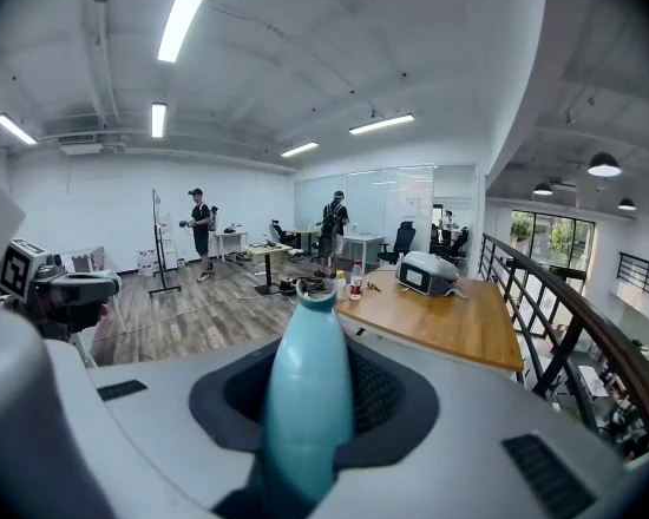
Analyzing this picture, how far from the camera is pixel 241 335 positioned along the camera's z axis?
1780mm

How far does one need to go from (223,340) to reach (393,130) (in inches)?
201.16

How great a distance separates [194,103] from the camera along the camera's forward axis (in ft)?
8.105

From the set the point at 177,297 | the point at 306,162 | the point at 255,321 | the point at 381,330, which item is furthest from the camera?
the point at 306,162

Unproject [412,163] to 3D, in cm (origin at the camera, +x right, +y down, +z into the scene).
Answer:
(199.6, -213.9, 346.0)

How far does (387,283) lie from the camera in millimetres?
1273

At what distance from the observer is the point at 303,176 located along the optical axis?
5694mm

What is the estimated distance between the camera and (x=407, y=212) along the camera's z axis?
377.8 centimetres

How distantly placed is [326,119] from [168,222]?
4.617m

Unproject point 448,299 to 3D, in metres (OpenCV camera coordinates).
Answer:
(0.774, 0.256, 0.981)

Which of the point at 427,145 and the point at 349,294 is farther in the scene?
the point at 427,145

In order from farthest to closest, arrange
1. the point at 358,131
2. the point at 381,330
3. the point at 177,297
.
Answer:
the point at 358,131 > the point at 177,297 > the point at 381,330

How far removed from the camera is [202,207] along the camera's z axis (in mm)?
3001

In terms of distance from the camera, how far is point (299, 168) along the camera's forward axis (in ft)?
18.892

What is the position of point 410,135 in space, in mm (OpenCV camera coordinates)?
(1966, -2796, 3289)

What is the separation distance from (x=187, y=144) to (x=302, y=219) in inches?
161.13

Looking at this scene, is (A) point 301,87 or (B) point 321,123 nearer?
(A) point 301,87

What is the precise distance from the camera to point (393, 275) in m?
1.427

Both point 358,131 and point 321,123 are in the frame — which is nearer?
point 358,131

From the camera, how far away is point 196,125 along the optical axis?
320.3 centimetres

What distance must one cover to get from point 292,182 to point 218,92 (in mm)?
3859

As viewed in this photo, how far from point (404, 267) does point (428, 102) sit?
12.584 ft

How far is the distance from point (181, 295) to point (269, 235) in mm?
3639
